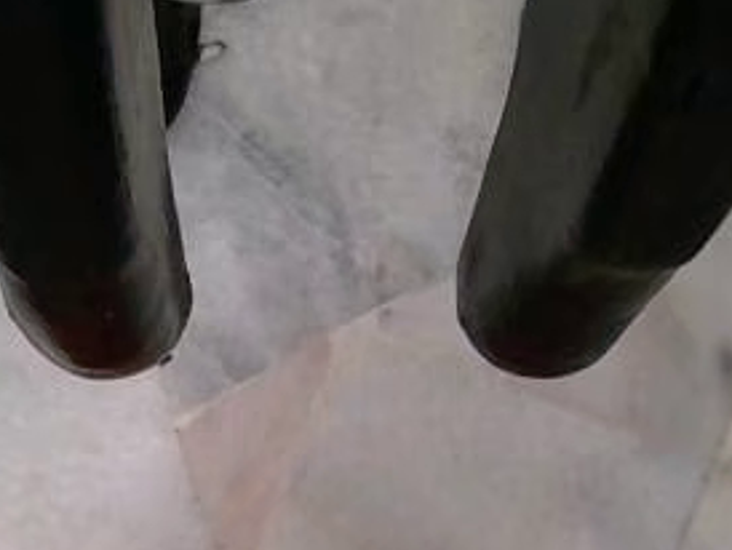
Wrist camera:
Report the depth value at the surface at (543, 412). Report lengths in inches.
Looks like 26.6 inches.
Report the depth value at the surface at (415, 465). Report lengths in inches.
Looks like 25.7 inches.
Report the depth value at the surface at (185, 447). Report lengths in inches.
Looks like 24.3 inches.
Report the depth value at the surface at (279, 105). Report lengths in inches.
Looks like 24.8 inches.
Report the depth value at the surface at (252, 545). Report lengths in inches.
Looks like 24.6 inches.
Report the depth value at the surface at (396, 28). Report lengths in inches.
Looks like 25.5 inches.
Quick one: depth of the surface at (177, 500)? Report lengths in inches.
Depth: 24.2 inches.
